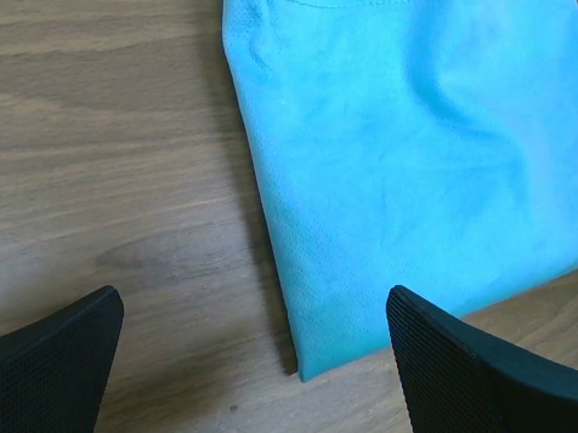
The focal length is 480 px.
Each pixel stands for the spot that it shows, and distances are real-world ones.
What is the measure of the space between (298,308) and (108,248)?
0.07 m

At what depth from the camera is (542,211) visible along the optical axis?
24.8 centimetres

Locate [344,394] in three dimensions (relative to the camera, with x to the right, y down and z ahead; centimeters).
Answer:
(2.4, 7.7, 20.2)

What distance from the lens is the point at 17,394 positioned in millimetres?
86

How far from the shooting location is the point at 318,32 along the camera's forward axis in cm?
20.8

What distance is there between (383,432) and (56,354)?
15.5 cm

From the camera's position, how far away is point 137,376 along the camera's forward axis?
0.17m

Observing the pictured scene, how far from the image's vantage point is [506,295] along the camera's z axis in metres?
0.23

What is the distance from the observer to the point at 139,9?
192 millimetres

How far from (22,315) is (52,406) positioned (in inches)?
2.67

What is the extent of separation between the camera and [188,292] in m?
0.18

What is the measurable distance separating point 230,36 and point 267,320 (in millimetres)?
114

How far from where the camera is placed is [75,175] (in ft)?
0.56

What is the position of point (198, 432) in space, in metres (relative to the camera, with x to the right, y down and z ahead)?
(-0.034, 0.081, 0.174)

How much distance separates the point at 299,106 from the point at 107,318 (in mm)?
114

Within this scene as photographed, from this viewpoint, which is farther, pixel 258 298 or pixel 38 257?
pixel 258 298

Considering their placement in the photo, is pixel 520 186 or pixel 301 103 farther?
pixel 520 186

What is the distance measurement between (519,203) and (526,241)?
0.064 feet

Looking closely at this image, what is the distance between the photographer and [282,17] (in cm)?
19.8

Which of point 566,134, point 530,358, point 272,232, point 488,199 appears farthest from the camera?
point 566,134

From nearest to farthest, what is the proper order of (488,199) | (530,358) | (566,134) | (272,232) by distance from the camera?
1. (530,358)
2. (272,232)
3. (488,199)
4. (566,134)

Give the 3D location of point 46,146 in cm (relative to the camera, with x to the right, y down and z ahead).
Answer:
(-8.7, -2.5, 16.8)

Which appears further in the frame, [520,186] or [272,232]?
[520,186]
